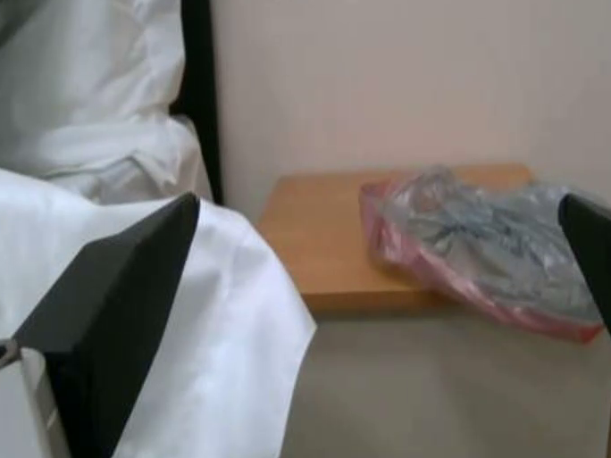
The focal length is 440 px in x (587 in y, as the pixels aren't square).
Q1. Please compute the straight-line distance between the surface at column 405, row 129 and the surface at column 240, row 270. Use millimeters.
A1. 570 mm

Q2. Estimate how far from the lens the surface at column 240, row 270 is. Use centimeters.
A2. 16.0 cm

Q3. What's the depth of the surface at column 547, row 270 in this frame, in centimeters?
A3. 34.5 cm

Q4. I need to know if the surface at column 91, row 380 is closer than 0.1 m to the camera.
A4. yes

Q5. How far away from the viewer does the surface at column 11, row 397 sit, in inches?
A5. 2.6 in

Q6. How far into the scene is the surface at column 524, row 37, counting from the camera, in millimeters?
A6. 631 mm

